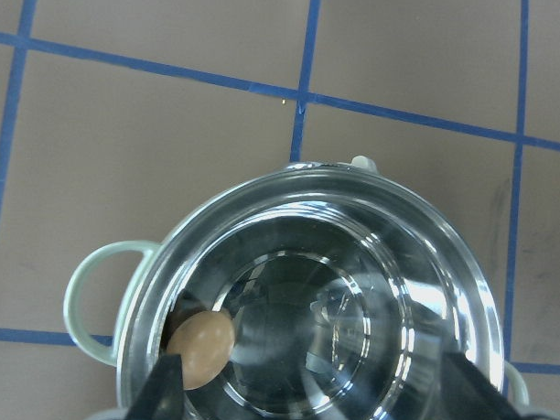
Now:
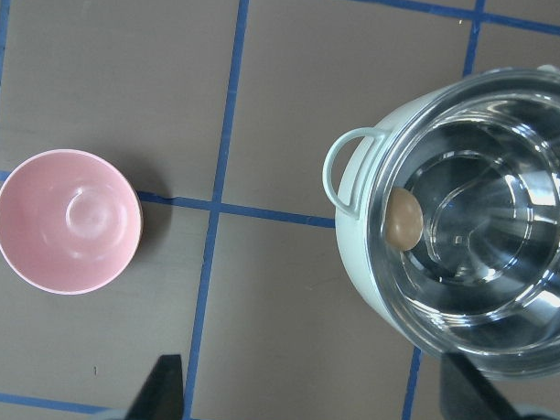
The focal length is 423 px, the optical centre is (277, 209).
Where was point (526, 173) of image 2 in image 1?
[360, 275]
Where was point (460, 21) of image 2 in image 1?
[283, 101]
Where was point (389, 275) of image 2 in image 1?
out of view
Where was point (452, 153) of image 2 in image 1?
[270, 255]
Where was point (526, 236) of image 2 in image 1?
[363, 353]
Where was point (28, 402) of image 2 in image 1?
out of view
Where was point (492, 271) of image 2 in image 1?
[325, 398]
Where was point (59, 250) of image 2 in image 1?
out of view
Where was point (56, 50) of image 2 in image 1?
out of view
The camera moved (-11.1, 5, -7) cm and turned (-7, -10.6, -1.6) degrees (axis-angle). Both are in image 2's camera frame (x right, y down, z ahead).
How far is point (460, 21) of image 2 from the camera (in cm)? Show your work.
Same point in image 1: (283, 101)
Lens distortion: small
Corrected for the turn = (283, 101) rotated by (7, 10.6, 1.6) degrees = (368, 42)
Shift in x = 368 - 460 = -92 px
Pixels from centre = 368 - 277 = 91 px
Depth = (focal length · move right - pixels from centre · move ahead) / shift = (423 · (-11.1) - 91 · (-7)) / (-92) = (-4695.3 - (-637)) / (-92) = -4058.3 / (-92) = 44.1 cm
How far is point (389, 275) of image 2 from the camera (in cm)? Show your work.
Same point in image 1: out of view, so can't triangulate
Depth ≈ 33.1 cm
